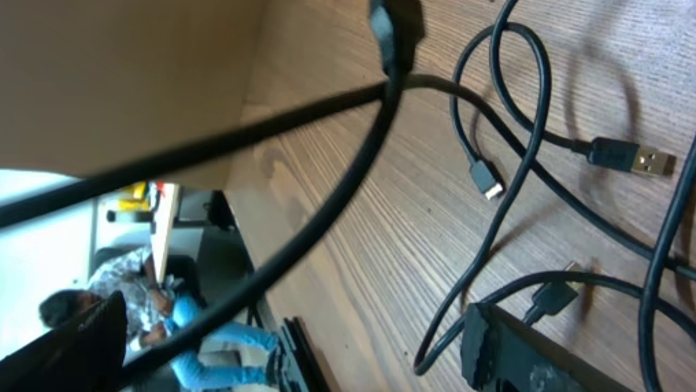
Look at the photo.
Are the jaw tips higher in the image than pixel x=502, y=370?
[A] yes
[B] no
A
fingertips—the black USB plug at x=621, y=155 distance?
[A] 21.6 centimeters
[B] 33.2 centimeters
A
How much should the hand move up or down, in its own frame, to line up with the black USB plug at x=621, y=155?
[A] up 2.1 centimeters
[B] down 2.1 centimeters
B
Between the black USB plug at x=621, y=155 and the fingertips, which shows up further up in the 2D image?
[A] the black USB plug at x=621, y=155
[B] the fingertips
A
